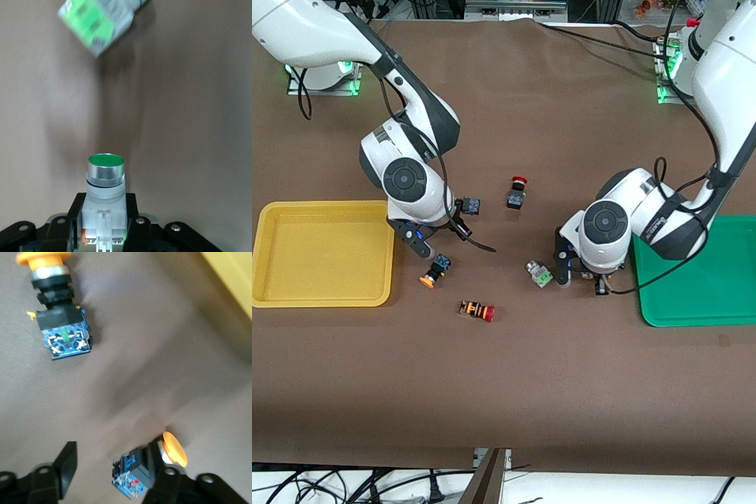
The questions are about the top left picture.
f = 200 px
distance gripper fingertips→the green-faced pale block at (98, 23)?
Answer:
The gap from the gripper tips to the green-faced pale block at (98, 23) is around 13 centimetres.
